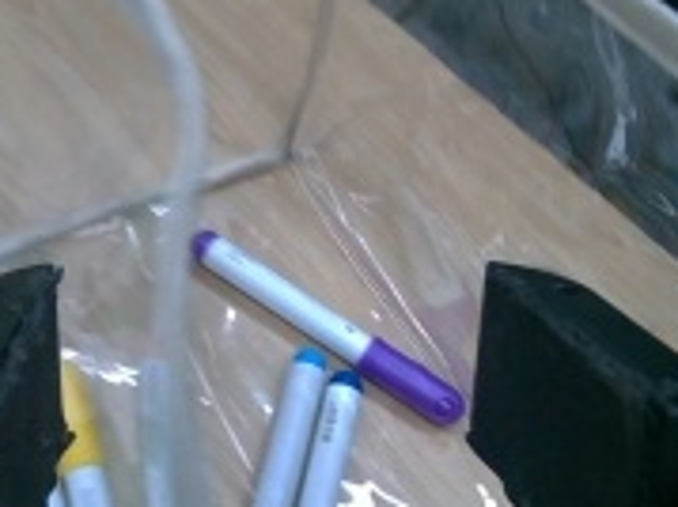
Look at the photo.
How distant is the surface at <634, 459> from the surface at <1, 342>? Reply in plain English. They're about 2.3 inches apart.
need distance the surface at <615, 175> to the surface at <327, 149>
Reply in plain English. They're about 6.3 inches apart.
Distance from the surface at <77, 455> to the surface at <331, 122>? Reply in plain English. ~9.1 inches
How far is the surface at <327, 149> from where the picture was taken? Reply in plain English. I'd estimate 17.1 inches.
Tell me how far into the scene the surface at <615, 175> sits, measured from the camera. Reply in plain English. Depth: 18.8 inches.
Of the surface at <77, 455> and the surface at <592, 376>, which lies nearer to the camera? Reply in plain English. The surface at <592, 376>.
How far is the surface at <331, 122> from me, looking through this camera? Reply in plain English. Roughly 17.6 inches.
